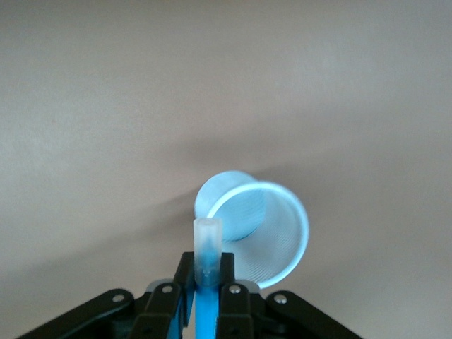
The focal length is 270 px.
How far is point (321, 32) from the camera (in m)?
0.312
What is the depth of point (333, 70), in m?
0.319
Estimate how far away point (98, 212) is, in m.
0.283
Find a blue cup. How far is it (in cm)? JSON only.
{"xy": [265, 226], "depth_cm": 30.4}
